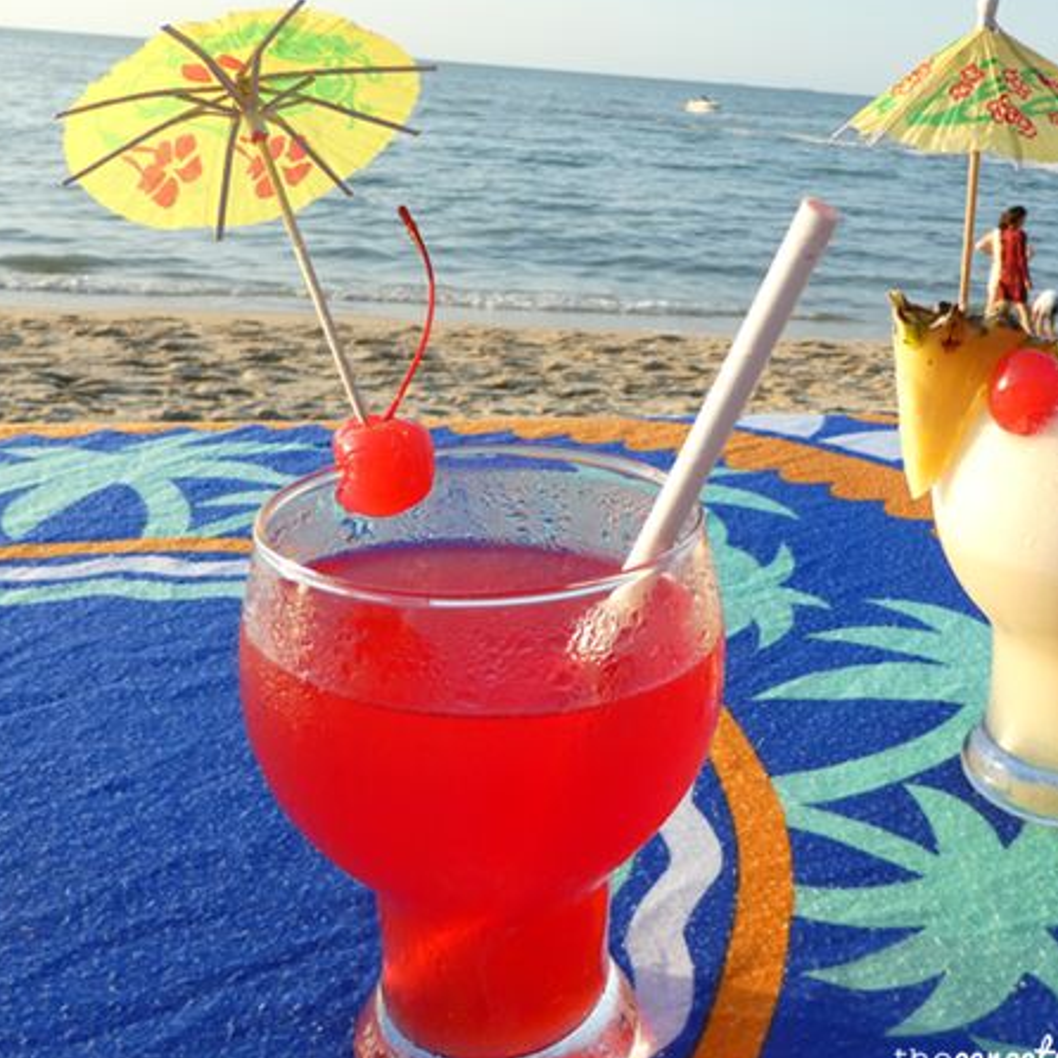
Operator: i wonder if the yellow paper umbrella @ <240, 124> is wider than 0.07 m
(Y/N)
Robot: Y
Operator: what depth is the red cocktail drink @ <485, 762> at
Robot: 0.368 m
Operator: Tell me the width of the umbrella toothpick stick @ <311, 276> in the real world.
Robot: 0.002 m
Operator: What is the true length of the maraschino cherry @ <387, 437>, not its size in pixels?
Robot: 0.065 m
Operator: Looking at the maraschino cherry @ <387, 437>, how wide is it?
Robot: 0.021 m
Operator: Looking at the picture, what's the actual width of the white drinking straw @ <738, 373>?
Robot: 0.007 m
Operator: I'd like to know which is nearer the camera: the yellow paper umbrella @ <240, 124> or the umbrella toothpick stick @ <311, 276>.
Robot: The umbrella toothpick stick
